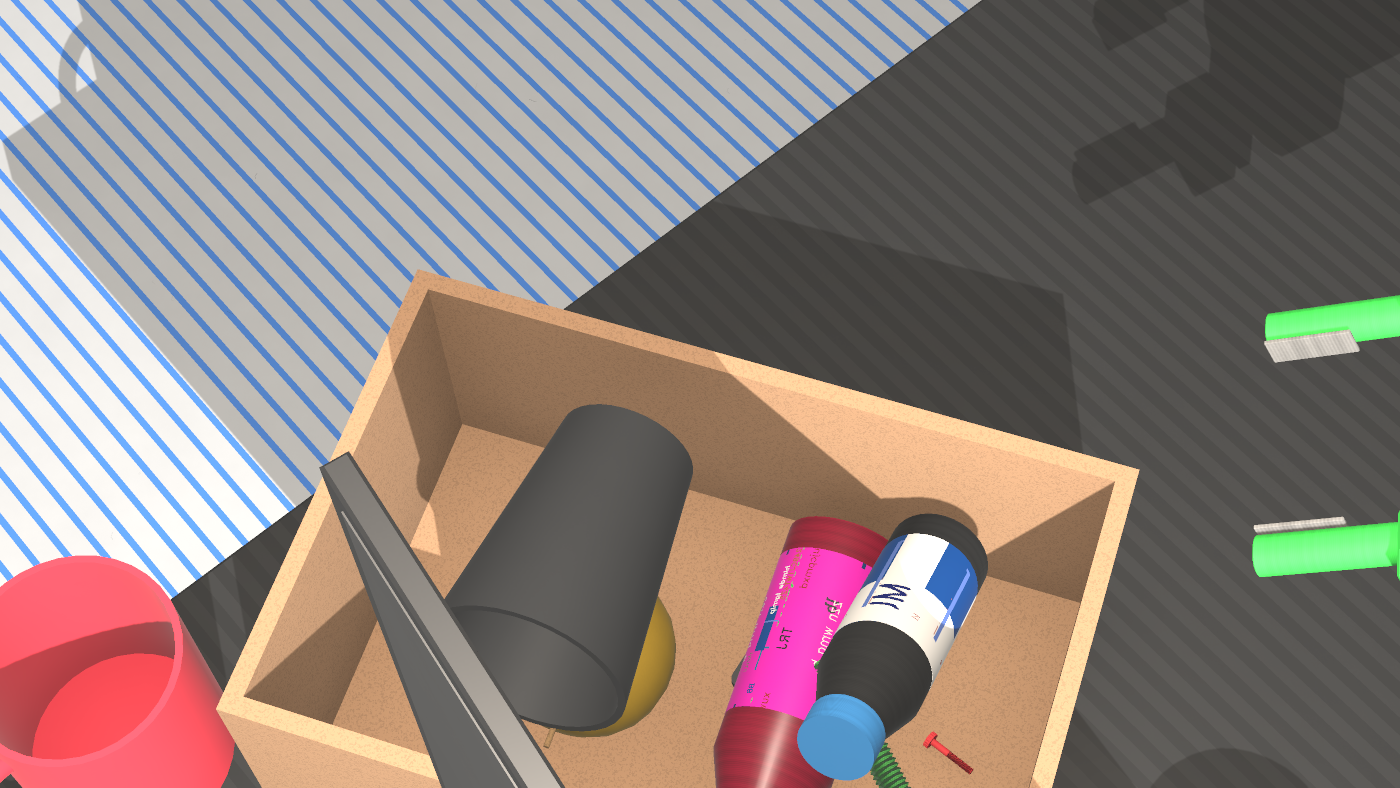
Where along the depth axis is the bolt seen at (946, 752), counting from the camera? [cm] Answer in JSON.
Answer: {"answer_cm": 96.0}
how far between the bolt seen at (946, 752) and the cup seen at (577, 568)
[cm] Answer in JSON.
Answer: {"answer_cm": 20.2}
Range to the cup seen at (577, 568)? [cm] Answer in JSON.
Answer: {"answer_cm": 85.0}
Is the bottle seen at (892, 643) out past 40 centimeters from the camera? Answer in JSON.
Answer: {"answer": true}
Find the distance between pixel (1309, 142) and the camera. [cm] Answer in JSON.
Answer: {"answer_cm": 110.9}
